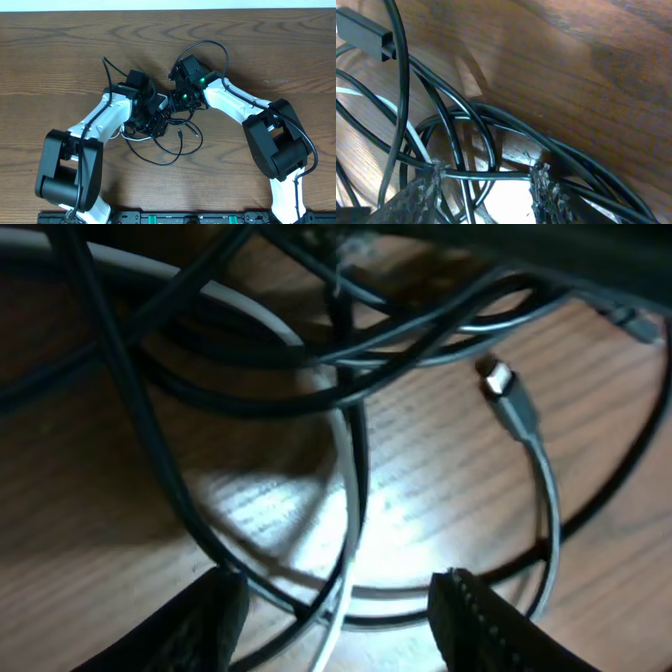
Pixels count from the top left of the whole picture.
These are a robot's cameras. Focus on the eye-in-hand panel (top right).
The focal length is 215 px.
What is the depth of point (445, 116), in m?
0.108
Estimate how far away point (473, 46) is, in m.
0.103
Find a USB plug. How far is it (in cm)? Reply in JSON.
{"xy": [354, 25], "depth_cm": 12.2}
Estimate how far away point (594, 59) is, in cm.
8.0
